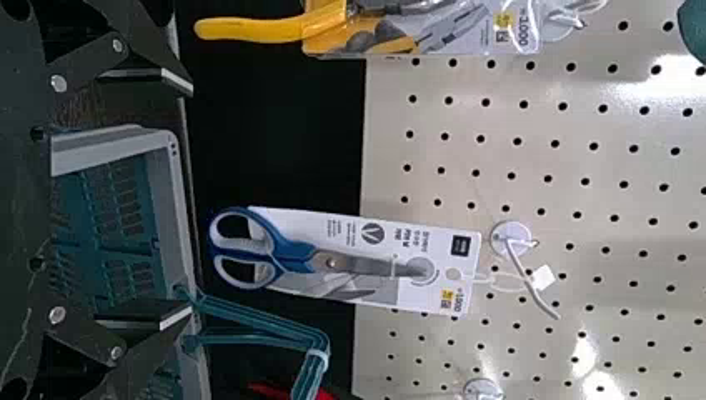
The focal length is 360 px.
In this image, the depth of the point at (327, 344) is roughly 26.7 cm.
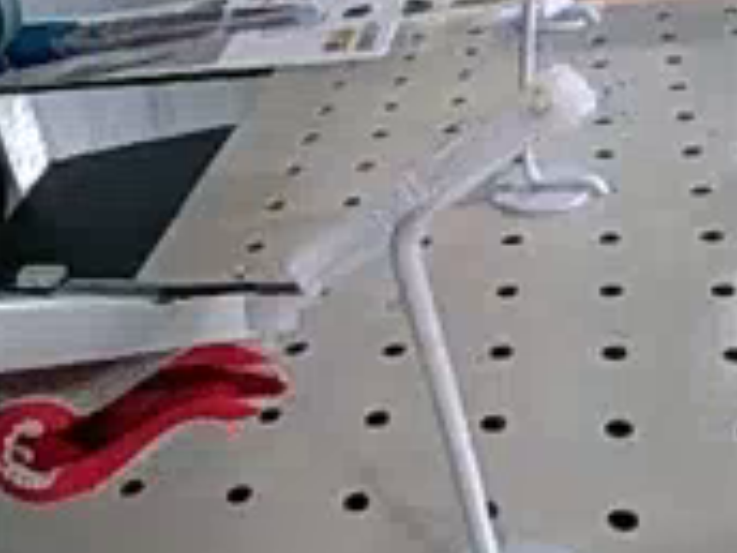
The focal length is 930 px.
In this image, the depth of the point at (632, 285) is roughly 27.7 cm.
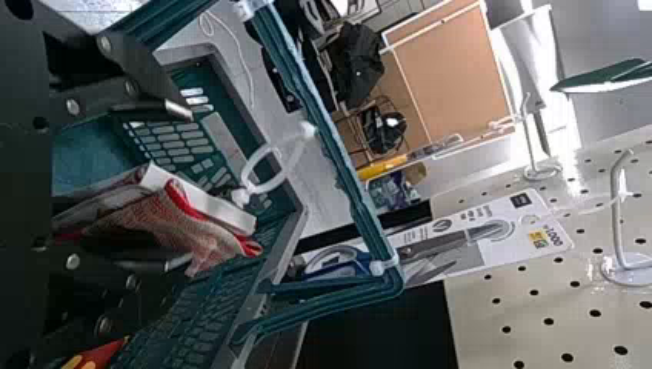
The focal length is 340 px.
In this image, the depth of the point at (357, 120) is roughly 307.9 cm.
